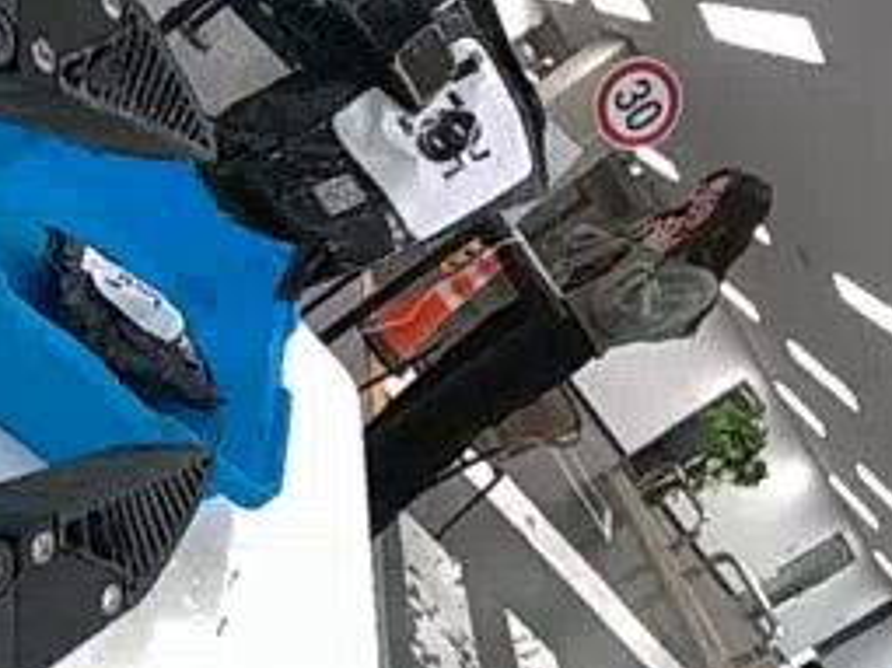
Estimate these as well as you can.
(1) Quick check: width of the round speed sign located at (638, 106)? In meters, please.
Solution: 0.402 meters
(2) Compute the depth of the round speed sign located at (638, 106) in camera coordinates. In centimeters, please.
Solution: 360.5 centimeters
